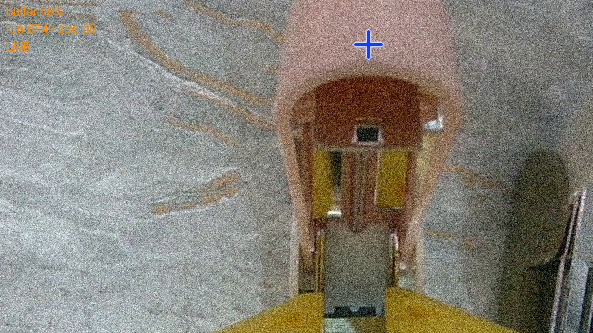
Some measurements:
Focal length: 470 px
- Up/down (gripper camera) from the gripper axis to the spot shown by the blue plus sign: up
